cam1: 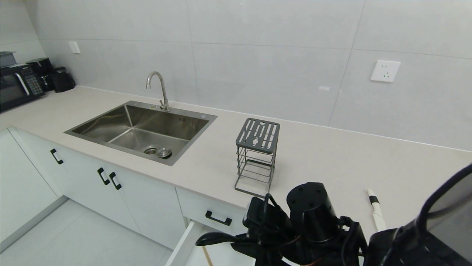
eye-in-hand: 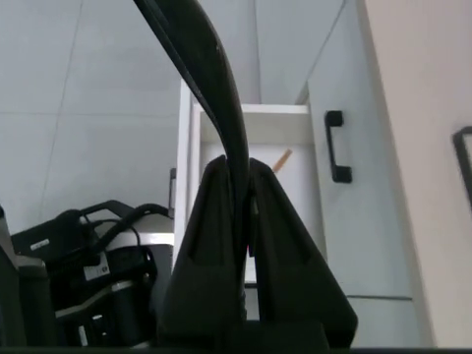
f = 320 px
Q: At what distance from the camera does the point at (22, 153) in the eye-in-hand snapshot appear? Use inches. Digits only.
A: 41.6
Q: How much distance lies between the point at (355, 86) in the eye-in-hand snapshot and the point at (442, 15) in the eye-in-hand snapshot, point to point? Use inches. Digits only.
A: 4.1
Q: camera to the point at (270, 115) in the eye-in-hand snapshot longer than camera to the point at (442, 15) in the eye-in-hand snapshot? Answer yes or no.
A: yes
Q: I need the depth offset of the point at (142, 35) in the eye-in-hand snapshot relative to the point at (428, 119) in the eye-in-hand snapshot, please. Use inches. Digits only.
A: 36.2
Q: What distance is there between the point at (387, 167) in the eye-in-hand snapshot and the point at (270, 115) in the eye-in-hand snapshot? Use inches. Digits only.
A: 13.7
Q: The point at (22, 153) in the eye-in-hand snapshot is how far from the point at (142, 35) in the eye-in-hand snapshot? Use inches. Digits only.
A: 24.7
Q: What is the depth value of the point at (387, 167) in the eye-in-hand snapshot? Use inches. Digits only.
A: 11.4
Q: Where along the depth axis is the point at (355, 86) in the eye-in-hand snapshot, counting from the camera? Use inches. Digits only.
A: 15.5
